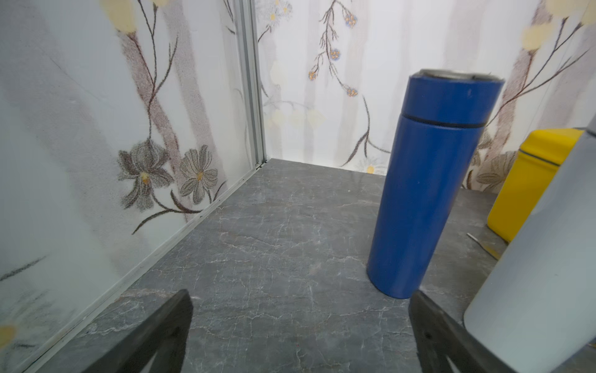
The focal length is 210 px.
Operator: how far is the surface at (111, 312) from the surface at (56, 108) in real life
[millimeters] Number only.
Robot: 212
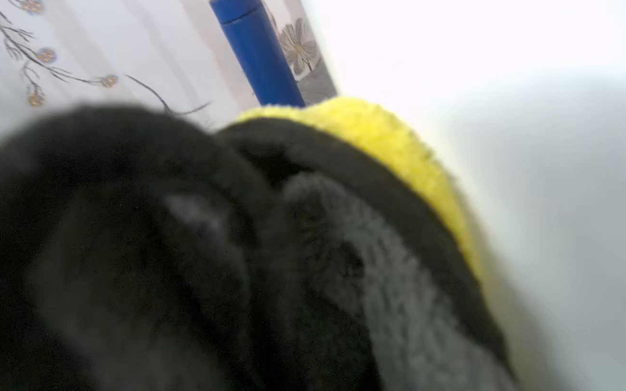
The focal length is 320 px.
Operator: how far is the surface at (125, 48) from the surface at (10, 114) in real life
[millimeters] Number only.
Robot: 187
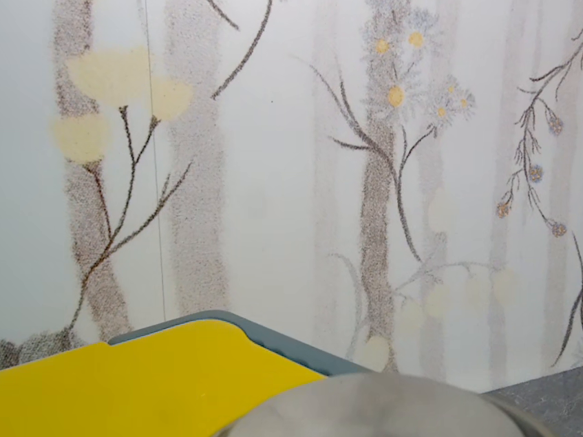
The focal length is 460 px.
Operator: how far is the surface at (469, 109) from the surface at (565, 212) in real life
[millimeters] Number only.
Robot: 192
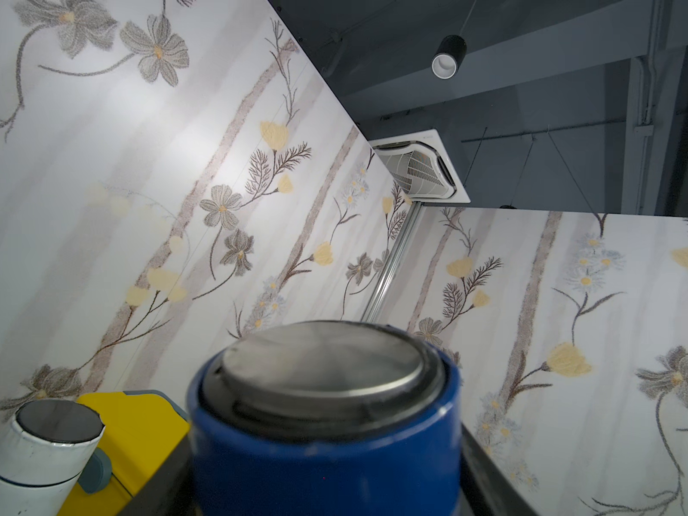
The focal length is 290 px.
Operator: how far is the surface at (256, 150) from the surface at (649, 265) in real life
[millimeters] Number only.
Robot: 949
